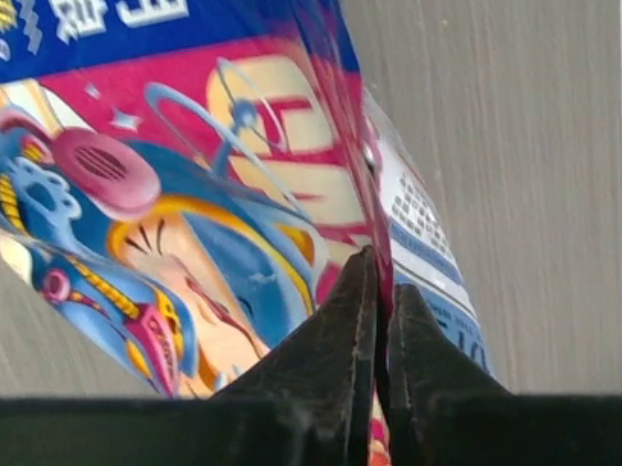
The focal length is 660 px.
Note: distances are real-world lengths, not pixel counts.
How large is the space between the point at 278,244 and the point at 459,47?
1.094 feet

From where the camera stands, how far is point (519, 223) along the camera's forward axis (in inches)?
20.76

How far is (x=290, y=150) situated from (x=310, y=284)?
0.04 meters

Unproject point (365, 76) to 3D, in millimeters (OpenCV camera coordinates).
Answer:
(37, -104, 434)

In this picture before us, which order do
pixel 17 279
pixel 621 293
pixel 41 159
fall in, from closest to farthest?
pixel 41 159, pixel 17 279, pixel 621 293

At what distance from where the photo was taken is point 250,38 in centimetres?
14.8

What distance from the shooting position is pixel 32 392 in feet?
1.31

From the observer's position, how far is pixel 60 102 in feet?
0.62

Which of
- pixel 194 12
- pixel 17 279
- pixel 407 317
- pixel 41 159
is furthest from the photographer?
pixel 17 279

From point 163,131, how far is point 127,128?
1.2 centimetres

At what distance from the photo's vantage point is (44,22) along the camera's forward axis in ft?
0.58

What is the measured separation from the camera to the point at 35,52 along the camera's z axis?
0.601ft

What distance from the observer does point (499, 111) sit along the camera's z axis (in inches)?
19.26

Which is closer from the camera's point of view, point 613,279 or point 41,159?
point 41,159

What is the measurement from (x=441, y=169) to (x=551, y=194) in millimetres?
121

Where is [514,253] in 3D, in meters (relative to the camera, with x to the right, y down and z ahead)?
(0.170, 0.017, 0.534)

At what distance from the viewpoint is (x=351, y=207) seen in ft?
0.52

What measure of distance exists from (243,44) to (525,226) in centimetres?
42.9

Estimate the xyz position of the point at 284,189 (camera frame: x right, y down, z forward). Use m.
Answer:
(-0.006, -0.011, 0.167)

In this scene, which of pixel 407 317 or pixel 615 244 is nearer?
pixel 407 317

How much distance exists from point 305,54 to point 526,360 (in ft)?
1.63

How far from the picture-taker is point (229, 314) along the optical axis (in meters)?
0.20

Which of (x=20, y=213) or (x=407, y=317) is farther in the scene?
(x=20, y=213)
